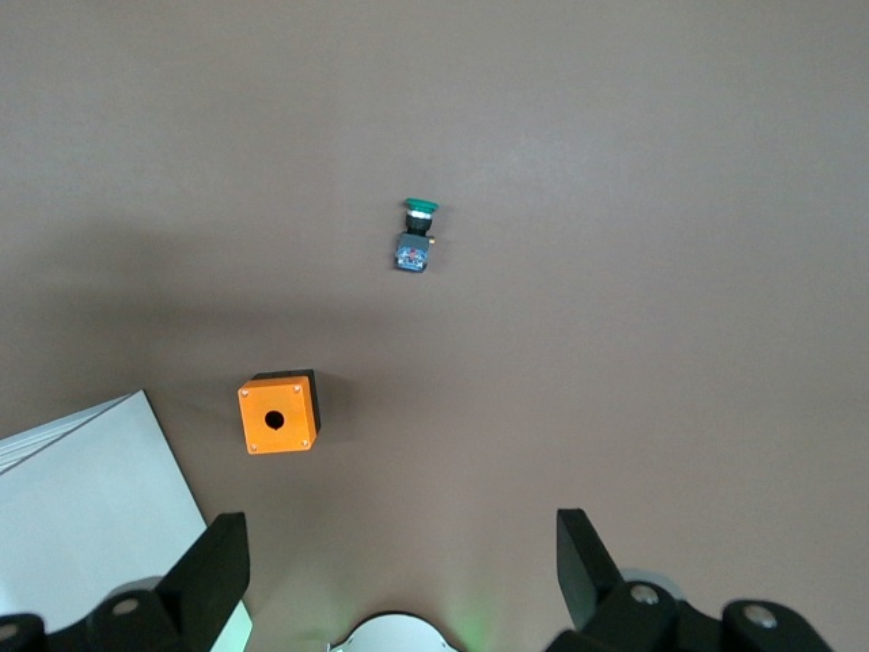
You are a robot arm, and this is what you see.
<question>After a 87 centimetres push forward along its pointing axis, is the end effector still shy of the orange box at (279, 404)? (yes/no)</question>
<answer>No.</answer>
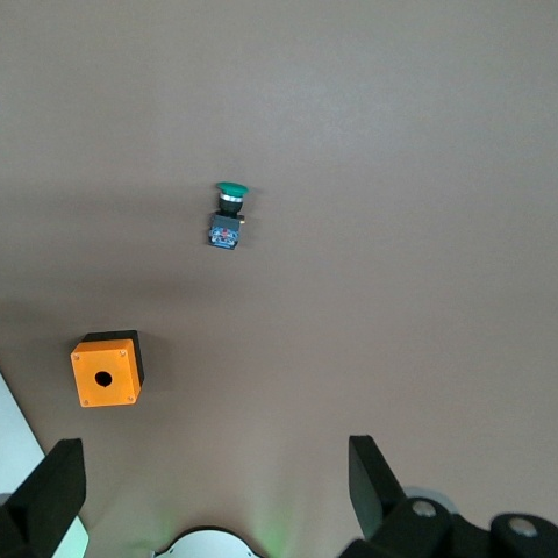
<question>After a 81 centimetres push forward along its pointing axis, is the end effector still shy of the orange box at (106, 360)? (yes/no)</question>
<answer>No.</answer>
